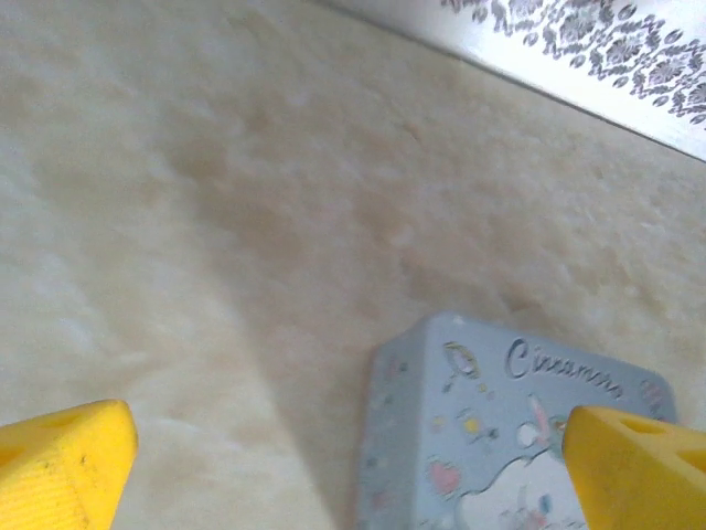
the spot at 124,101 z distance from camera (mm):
287
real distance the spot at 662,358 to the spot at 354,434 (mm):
302
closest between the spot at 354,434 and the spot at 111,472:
spot at 111,472
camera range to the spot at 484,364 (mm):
220
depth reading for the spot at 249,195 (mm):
294
